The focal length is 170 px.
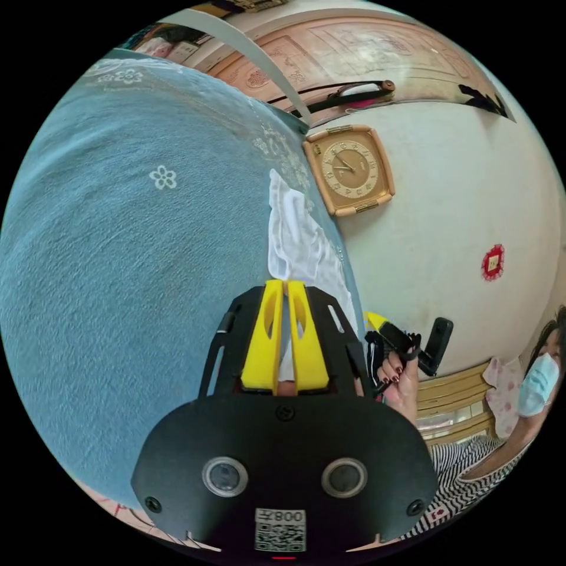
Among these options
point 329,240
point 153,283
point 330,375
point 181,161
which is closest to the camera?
point 330,375

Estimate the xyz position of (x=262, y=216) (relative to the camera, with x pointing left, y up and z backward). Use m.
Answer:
(0.031, 0.100, -0.221)

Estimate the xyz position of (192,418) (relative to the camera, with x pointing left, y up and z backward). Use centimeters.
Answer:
(3.2, -4.6, -4.2)

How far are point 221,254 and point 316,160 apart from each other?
0.72m

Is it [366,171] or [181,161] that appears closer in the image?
[181,161]

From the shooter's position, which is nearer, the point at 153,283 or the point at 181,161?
the point at 153,283

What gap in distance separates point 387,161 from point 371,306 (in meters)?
0.93

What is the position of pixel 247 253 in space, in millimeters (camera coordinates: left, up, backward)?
(41, 39, -182)

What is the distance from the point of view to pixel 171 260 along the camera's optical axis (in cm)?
10.4

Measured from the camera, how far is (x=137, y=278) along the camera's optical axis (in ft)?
0.26

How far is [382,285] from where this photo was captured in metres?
0.99

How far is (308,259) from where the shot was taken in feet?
1.09

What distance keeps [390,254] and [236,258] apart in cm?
99.5

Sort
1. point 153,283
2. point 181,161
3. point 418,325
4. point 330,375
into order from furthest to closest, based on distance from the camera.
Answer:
point 418,325, point 181,161, point 153,283, point 330,375

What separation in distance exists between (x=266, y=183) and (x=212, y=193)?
0.14 metres

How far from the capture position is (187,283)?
0.370 feet

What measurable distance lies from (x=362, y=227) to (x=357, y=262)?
223mm

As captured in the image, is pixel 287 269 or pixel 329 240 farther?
pixel 329 240

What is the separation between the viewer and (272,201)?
0.829ft

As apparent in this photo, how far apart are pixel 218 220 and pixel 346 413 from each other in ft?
0.58

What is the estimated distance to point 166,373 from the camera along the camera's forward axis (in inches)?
3.24

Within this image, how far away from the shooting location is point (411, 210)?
685 mm

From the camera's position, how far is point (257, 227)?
20.7cm
